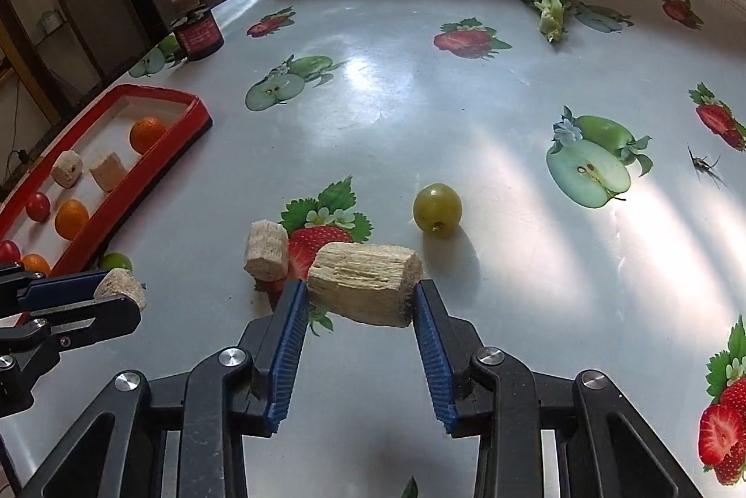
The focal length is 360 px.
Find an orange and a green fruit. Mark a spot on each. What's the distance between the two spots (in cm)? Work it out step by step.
Orange: pixel (71, 219), depth ≈ 23.0 cm
Green fruit: pixel (437, 206), depth ≈ 17.7 cm
Offset across the image ≈ 28.0 cm
Depth offset = 23.0 - 17.7 = 5.3 cm
Total distance = sqrt(offset across the image^2 + depth offset^2) = sqrt(28.0^2 + 5.3^2) = 28.5 cm
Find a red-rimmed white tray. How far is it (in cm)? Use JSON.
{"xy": [103, 127], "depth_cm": 36.5}
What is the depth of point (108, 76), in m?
1.386
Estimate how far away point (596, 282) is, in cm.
15.1
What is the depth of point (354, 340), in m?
0.163
